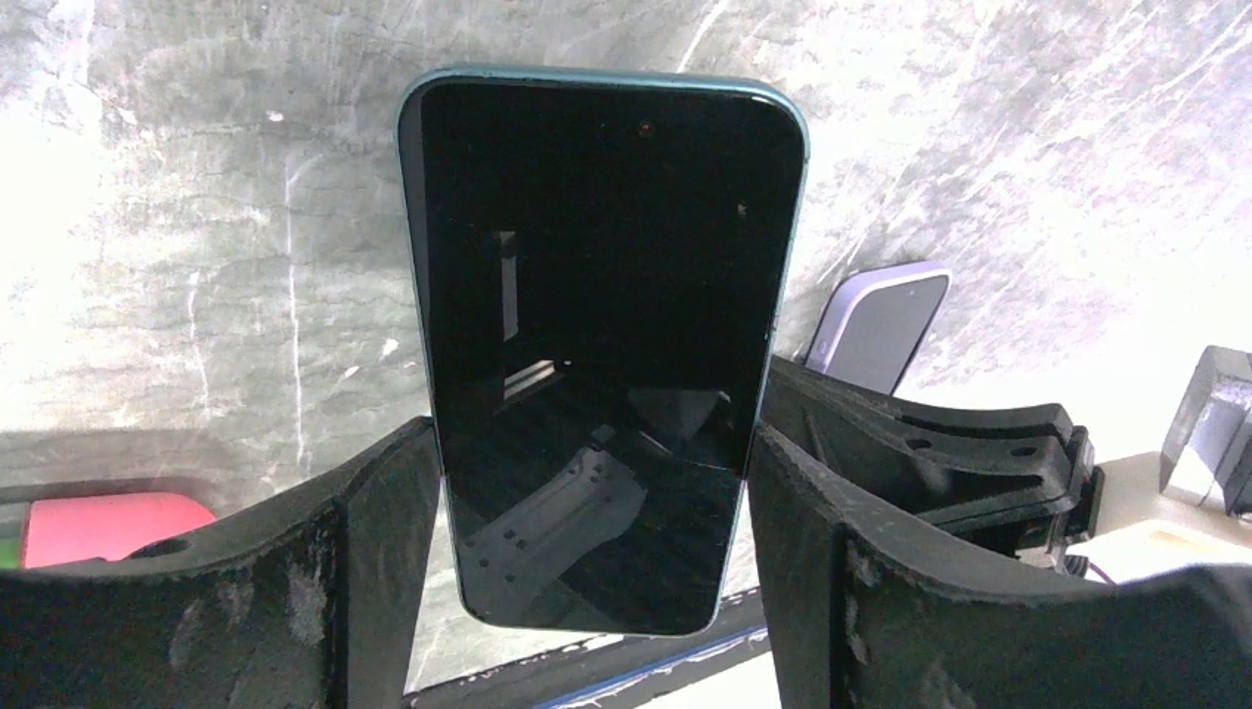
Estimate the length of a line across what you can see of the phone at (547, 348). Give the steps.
Actual span ≈ 7.1 cm
Opposite edges: (425, 343), (767, 359)
Span in pixels = √((767 − 425)² + (359 − 343)²) = 342 px
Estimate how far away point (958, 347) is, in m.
0.400
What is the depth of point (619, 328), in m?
0.131
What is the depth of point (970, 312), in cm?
37.7
